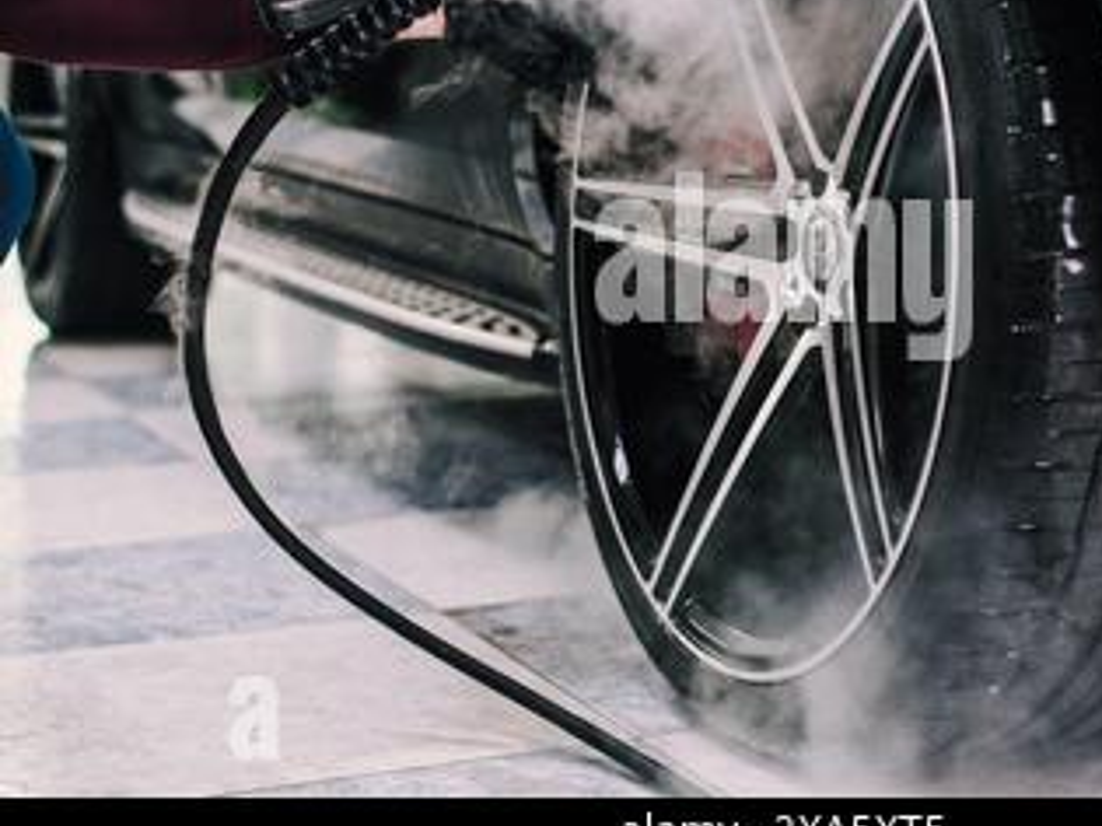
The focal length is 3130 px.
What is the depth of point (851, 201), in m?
2.021
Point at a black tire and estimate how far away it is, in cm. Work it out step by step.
Position in the image: (89, 236)
Endpoints: (71, 78), (99, 337)
Apparent size = √((99 - 71)² + (337 - 78)²) = 261 px
Actual size ≈ 31.9 cm
Distance = focal length · actual size / apparent size = 3130 · 31.9 / 261 = 382.6 cm
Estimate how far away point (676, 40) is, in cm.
223.8
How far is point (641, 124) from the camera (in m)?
2.269
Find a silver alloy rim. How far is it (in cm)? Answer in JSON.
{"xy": [774, 278], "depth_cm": 210.2}
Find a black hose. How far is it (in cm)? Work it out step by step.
Position in the image: (288, 537)
Endpoints: (197, 222), (687, 796)
Apparent size = √((687 - 197)² + (796 - 222)²) = 755 px
Actual size ≈ 52.3 cm
Distance = focal length · actual size / apparent size = 3130 · 52.3 / 755 = 216.8 cm
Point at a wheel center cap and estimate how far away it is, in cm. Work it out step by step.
Position in the image: (820, 253)
Endpoints: (820, 320), (830, 187)
Apparent size = √((830 - 820)² + (320 - 187)²) = 133 px
Actual size ≈ 8.7 cm
Distance = focal length · actual size / apparent size = 3130 · 8.7 / 133 = 204.7 cm
